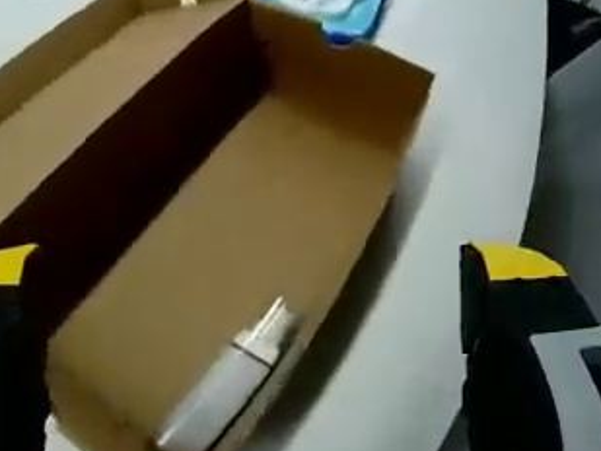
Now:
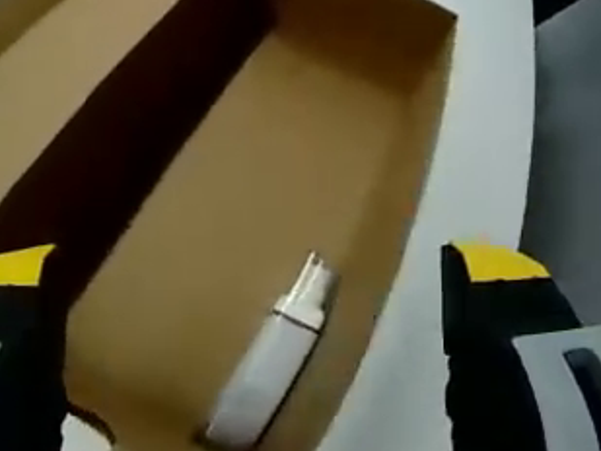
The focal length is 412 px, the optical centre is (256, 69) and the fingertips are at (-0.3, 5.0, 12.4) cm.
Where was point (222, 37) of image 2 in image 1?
[219, 96]
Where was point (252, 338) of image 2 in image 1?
[212, 366]
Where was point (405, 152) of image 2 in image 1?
[384, 209]
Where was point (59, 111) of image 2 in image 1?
[57, 154]
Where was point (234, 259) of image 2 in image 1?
[209, 295]
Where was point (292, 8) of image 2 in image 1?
[285, 69]
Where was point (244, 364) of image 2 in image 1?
[200, 388]
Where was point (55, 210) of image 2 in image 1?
[50, 236]
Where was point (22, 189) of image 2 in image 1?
[20, 216]
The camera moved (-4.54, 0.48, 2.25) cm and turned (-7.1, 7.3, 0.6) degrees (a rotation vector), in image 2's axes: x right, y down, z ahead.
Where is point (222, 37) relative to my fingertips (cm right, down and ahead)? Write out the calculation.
Same point in image 1: (219, 96)
Lens distortion: small
With the camera's turn undone = (219, 96) rotated by (7.1, -7.3, -0.6) degrees = (165, 46)
Shift in x = 165 - 222 = -57 px
Pixels from centre = 165 - 256 = -91 px
Depth = (focal length · move right - pixels from centre · move ahead) / shift = (412 · (-4.54) - (-91) · 2.25) / (-57) = (-1870.48 - (-204.75)) / (-57) = -1665.73 / (-57) = 29.2 cm
Right of the camera = (x - centre x) · depth / focal length = (222 - 256) · 29.2 / 412 = -2.4 cm
Down from the camera = (y - centre y) · depth / focal length = (37 - 69) · 29.2 / 412 = -2.3 cm
From the fingertips = (right, down, depth) - fingertips = (-2.4, -2.3, 29.2) - (-0.3, 5.0, 12.4) = (-2.1, -7.3, 16.8) cm
Would the fingertips close on that exact spot? no
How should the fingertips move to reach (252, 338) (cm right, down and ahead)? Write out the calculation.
Same point in image 1: (212, 366)
Lens distortion: too large to triangulate
Depth by eye ≈ 19.4 cm
Right of the camera ≈ -0.2 cm
Down from the camera ≈ 14.9 cm
From the fingertips = (right, down, depth) - fingertips = (-0.2, 14.9, 19.4) - (-0.3, 5.0, 12.4) = (0.1, 9.9, 7.0) cm
Would the fingertips close on that exact spot? no
